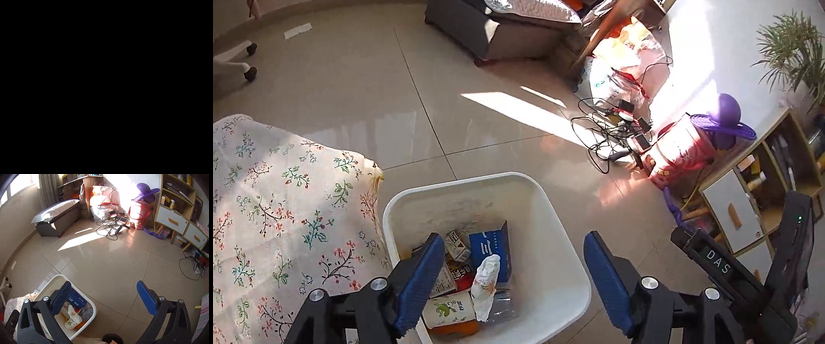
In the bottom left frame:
From the viewpoint of this photo, the bin at (91, 303) is 8 in away.
From the viewpoint of this photo, the spot at (75, 300) is 13 in away.
From the viewpoint of this photo, the spot at (131, 219) is 33 in away.
From the viewpoint of this photo, the spot at (48, 269) is 24 in away.
From the viewpoint of this photo, the spot at (88, 212) is 42 in away.
From the viewpoint of this photo, the spot at (85, 297) is 9 in away.
The spot at (152, 247) has a depth from the camera of 28 in.
